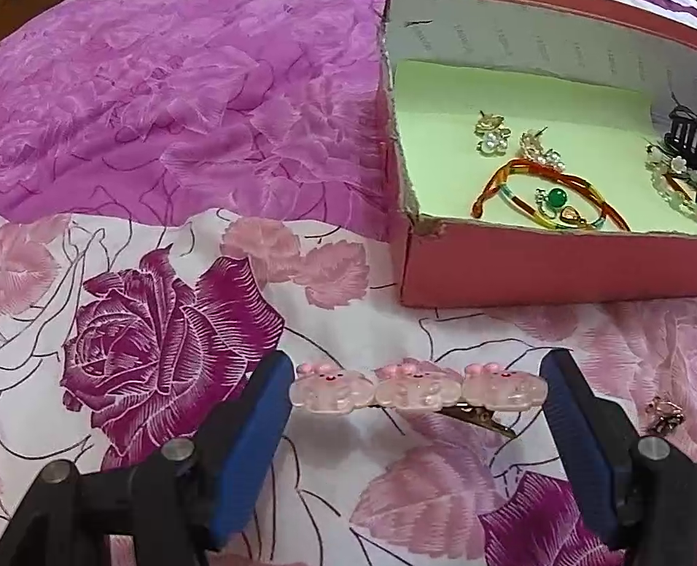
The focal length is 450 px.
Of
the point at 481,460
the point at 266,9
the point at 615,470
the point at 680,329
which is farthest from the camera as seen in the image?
the point at 266,9

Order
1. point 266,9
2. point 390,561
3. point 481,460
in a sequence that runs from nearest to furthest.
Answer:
point 390,561 → point 481,460 → point 266,9

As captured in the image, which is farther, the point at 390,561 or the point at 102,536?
the point at 390,561

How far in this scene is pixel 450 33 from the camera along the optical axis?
0.226m

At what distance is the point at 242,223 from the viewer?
183 mm

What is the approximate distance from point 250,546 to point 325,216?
13.3cm

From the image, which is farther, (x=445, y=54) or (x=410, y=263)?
(x=445, y=54)

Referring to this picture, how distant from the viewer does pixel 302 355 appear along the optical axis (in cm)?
14.7

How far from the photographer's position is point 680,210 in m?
0.203

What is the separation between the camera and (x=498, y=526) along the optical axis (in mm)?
113

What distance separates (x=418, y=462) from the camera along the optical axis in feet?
0.412

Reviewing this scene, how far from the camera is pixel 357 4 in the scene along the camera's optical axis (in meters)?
0.344

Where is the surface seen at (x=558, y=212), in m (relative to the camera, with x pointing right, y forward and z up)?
(0.100, 0.196, 0.033)

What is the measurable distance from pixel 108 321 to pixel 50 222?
0.263 feet

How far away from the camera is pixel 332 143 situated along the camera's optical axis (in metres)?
0.224

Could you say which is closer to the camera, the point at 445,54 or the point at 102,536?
the point at 102,536

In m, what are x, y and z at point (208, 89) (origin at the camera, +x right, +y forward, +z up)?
(-0.090, 0.249, 0.116)

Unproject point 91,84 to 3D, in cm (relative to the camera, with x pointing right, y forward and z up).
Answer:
(-19.4, 26.6, 13.8)

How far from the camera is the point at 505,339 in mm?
155

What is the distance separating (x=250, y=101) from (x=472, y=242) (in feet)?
0.583

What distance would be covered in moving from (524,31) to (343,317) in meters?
0.203

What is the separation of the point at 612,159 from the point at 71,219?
302 mm

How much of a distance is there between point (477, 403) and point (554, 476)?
50mm
